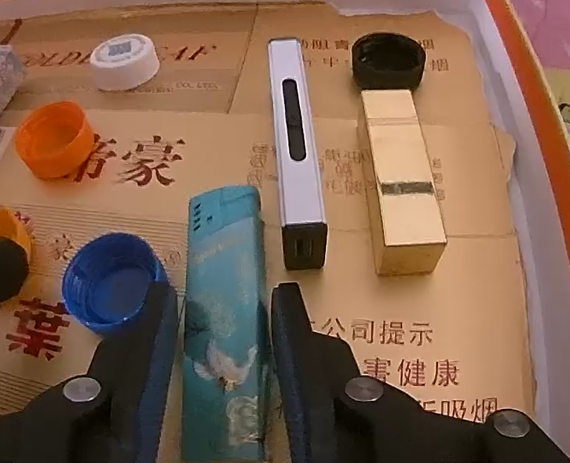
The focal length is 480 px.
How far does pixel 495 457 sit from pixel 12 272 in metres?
0.130

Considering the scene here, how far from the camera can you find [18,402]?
12.3 centimetres

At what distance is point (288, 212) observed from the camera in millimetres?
126

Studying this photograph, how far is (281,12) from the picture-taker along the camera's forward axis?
22.0 cm

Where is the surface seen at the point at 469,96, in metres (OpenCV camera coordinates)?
(0.075, -0.051, 0.179)

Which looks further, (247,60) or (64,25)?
(64,25)

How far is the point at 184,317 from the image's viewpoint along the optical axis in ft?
0.446

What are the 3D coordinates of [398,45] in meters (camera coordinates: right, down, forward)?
(0.048, -0.075, 0.186)

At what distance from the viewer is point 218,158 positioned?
167 millimetres

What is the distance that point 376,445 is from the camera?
0.071 metres

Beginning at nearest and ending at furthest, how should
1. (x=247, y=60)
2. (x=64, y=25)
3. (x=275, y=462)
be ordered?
(x=275, y=462) → (x=247, y=60) → (x=64, y=25)

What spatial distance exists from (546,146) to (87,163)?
0.161 m

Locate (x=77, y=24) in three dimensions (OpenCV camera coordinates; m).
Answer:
(-0.113, -0.113, 0.231)

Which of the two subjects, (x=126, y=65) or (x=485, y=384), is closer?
(x=485, y=384)

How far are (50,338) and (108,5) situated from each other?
185 millimetres

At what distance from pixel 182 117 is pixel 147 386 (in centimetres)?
12.2

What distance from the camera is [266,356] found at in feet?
0.400

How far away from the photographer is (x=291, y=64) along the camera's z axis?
15.5cm

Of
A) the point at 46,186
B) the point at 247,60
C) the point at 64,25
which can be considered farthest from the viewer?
the point at 64,25

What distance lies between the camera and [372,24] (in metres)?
0.210

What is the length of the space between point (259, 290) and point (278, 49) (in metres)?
0.085

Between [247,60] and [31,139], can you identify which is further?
[247,60]

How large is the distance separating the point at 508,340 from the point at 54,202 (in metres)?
0.157
